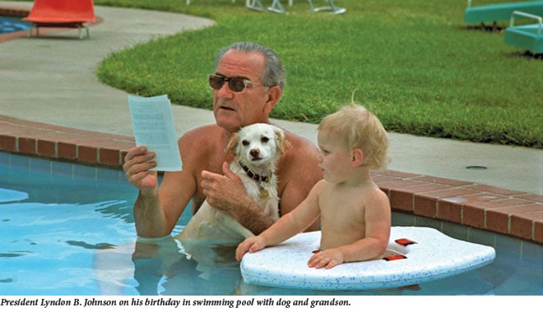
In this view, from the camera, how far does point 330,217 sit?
443 cm

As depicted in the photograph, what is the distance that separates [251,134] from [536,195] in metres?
1.86

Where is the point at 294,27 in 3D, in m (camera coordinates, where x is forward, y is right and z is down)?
(16.14, 0.36, -1.98)

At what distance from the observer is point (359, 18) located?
1812cm

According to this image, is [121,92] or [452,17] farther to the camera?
[452,17]

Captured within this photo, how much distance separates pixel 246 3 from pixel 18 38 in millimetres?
5828

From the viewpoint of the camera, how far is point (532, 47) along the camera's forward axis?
13031 mm

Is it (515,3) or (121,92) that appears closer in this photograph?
(121,92)

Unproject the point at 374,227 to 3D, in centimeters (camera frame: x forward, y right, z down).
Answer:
(433, 43, 29)

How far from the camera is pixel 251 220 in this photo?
4.80m

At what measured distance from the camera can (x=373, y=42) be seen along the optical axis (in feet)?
47.6

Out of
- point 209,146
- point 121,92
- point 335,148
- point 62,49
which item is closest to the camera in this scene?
point 335,148

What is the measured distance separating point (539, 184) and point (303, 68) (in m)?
5.92

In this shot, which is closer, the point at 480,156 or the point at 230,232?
the point at 230,232

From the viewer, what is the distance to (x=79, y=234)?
5949 mm

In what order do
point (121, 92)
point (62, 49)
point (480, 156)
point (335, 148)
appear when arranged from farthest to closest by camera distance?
point (62, 49), point (121, 92), point (480, 156), point (335, 148)

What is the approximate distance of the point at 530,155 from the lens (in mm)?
7031

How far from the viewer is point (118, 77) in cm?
1054

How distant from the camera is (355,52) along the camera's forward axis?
13.3m

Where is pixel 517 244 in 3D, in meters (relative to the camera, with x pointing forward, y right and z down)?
(5.08, 1.19, 0.43)

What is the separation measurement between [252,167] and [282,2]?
16774mm

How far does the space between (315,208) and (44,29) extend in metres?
12.1

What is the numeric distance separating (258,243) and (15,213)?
2.40 m
